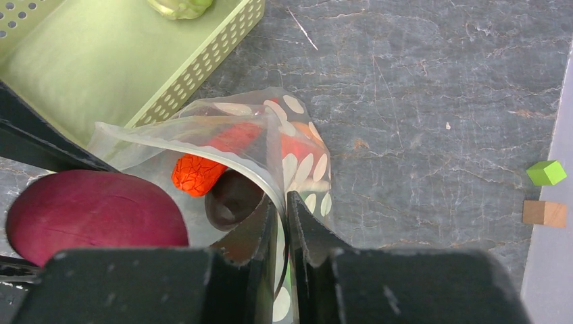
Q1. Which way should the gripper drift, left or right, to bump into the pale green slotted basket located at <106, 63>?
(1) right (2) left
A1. (2)

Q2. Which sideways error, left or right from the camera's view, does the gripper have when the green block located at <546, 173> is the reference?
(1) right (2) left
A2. (2)

